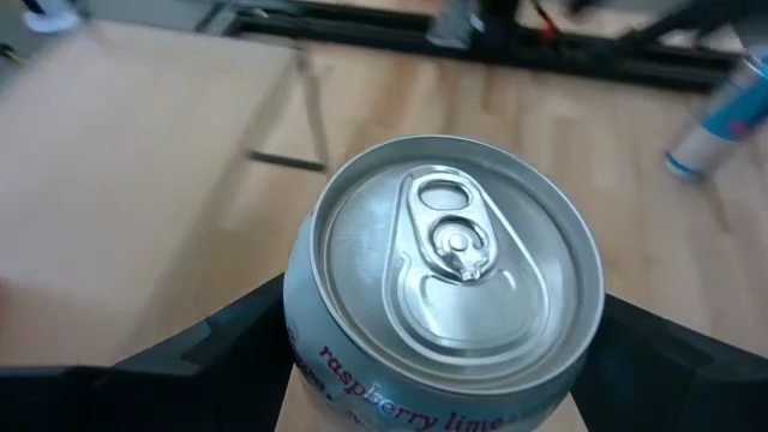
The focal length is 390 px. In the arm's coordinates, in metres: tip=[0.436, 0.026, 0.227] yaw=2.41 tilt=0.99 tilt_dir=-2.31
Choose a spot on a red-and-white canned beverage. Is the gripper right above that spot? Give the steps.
Red-and-white canned beverage: at (444, 294)
Spot straight below the gripper: (423, 288)
Offset right in the picture ≈ 0.000 m
Offset up in the picture ≈ -0.017 m
Picture right, in the arm's axes = (cos(yaw), sin(yaw)) = (cos(2.41), sin(2.41)) = (-0.744, 0.668)
Picture up, in the arm's axes = (-sin(yaw), cos(yaw)) = (-0.668, -0.744)
Move = offset right * picture right + offset up * picture up = 0.000 * (-0.744, 0.668) + (-0.017) * (-0.668, -0.744) = (0.011, 0.013) m
New position = tip + move = (0.436, 0.026) + (0.011, 0.013) = (0.447, 0.039) m
Length of the move = sqrt(0.011^2 + 0.013^2) = 0.017 m
Lined up (within 0.02 m)? 0.017 < 0.02, so yes
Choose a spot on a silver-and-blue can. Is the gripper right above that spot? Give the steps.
Silver-and-blue can: at (735, 113)
Spot straight below the gripper: (423, 288)
Offset right in the picture ≈ 0.309 m
Offset up in the picture ≈ 0.238 m
Picture right, in the arm's axes = (cos(yaw), sin(yaw)) = (cos(2.41), sin(2.41)) = (-0.744, 0.668)
Picture up, in the arm's axes = (-sin(yaw), cos(yaw)) = (-0.668, -0.744)
Move = offset right * picture right + offset up * picture up = 0.309 * (-0.744, 0.668) + 0.238 * (-0.668, -0.744) = (-0.389, 0.029) m
New position = tip + move = (0.436, 0.026) + (-0.389, 0.029) = (0.047, 0.055) m
Length of the move = sqrt((-0.389)^2 + 0.029^2) = 0.390 m
Lined up (within 0.02 m)? 0.390 >= 0.02, so no
